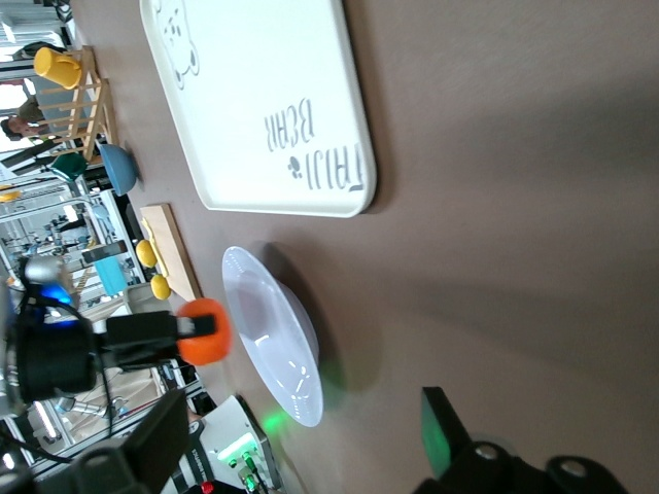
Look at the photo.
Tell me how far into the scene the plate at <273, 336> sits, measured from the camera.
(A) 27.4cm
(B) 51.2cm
B

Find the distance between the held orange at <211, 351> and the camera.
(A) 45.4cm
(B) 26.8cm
A

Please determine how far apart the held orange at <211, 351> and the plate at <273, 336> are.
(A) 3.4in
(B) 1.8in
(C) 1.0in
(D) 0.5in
A

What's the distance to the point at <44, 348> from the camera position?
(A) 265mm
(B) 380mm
B

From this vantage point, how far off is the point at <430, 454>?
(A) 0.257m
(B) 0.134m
B

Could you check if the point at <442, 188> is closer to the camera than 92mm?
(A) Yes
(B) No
B

